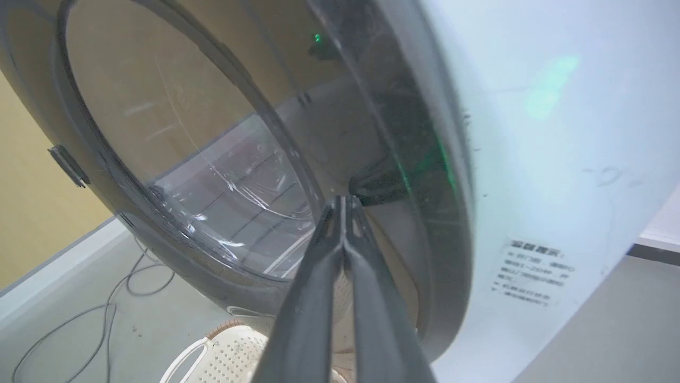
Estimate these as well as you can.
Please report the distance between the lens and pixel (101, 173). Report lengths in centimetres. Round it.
33 cm
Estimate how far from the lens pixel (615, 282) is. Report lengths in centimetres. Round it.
57 cm
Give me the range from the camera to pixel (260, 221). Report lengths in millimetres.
391 mm
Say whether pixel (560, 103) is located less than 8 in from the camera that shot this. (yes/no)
yes
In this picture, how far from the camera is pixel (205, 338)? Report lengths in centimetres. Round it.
46 cm
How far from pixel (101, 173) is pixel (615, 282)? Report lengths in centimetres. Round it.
101 cm
